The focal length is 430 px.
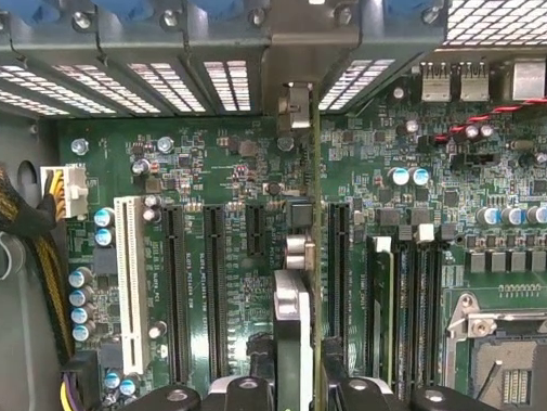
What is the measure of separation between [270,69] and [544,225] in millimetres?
176

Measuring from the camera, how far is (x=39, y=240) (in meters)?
0.19

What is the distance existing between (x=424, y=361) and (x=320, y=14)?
7.28 inches

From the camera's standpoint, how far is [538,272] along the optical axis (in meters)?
0.22

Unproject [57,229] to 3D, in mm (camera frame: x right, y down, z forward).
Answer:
(-102, 11, 200)

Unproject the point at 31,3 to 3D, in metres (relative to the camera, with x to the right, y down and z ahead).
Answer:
(-0.051, -0.042, 0.091)

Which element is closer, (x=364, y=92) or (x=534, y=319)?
(x=364, y=92)

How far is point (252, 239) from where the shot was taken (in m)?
0.21

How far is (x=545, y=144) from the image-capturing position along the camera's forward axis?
21.7cm

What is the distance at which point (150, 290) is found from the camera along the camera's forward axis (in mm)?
214

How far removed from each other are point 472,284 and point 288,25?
175mm

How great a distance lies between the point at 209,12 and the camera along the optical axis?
0.10m

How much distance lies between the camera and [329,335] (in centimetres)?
21.5

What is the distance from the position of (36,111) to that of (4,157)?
0.02 m

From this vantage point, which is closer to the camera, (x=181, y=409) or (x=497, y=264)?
(x=181, y=409)

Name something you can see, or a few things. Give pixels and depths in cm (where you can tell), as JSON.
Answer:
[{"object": "gpu", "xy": [294, 325]}, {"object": "green motherboard", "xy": [229, 166], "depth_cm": 21.2}]

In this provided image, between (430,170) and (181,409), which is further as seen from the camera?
(430,170)

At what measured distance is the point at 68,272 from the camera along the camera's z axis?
21.1 centimetres
